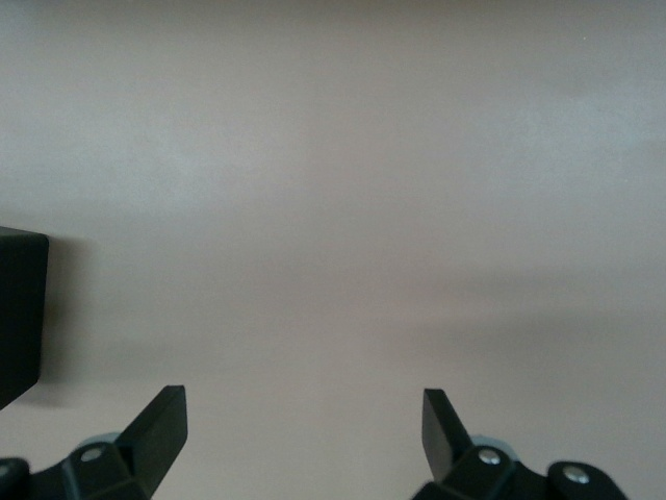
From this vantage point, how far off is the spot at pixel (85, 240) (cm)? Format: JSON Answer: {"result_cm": 55.9}
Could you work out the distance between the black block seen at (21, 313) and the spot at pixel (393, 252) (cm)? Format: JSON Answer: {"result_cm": 49.8}
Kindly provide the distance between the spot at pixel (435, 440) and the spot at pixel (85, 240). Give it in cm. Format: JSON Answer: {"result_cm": 58.1}
